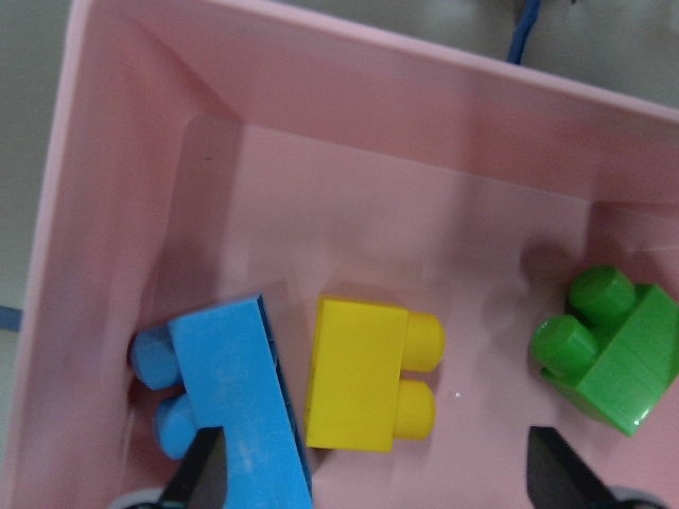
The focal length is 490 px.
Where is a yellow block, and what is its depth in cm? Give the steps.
Pixel: (362, 407)
Edges: (365, 450), (384, 305)
Size in pixels = √((384 − 365)² + (450 − 305)²) = 146 px
Real size ≈ 7.2 cm
Distance = focal length × real size ÷ size in pixels = 490 × 7.2 ÷ 146 = 24.2 cm
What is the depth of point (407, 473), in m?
0.280
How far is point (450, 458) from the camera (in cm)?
28.3
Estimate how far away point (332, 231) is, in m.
0.272
